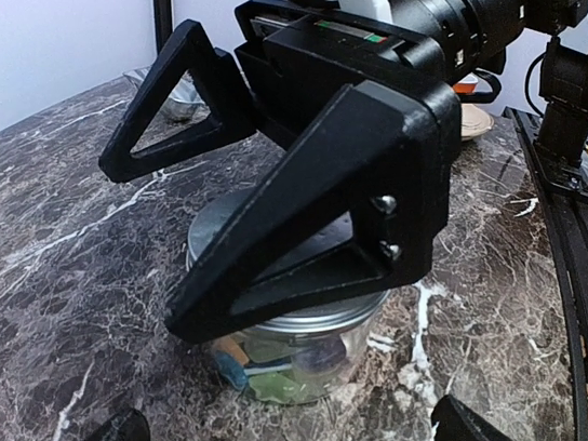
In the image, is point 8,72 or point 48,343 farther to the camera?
point 8,72

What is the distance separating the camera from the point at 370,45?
0.093 metres

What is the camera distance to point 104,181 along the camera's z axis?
308mm

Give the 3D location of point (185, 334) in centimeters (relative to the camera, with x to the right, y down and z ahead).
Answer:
(-2.9, 3.0, 9.3)

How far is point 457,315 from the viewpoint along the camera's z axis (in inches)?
7.70

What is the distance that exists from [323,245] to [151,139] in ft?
1.071

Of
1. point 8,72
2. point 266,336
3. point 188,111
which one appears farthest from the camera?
point 8,72

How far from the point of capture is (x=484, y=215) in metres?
0.280

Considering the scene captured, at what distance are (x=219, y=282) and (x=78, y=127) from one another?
0.452m

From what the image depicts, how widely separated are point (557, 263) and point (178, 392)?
27.0cm

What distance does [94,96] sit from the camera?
53.4cm

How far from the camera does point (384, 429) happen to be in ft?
0.462

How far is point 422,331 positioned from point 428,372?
26 mm

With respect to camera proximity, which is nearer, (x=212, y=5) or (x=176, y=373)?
(x=176, y=373)

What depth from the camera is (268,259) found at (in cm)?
8.6

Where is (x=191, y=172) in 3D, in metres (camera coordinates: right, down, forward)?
(-0.090, -0.043, 0.320)

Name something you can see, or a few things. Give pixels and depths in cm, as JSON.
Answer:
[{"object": "lidded jar", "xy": [293, 345], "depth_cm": 12.3}]

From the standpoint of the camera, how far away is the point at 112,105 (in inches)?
19.35
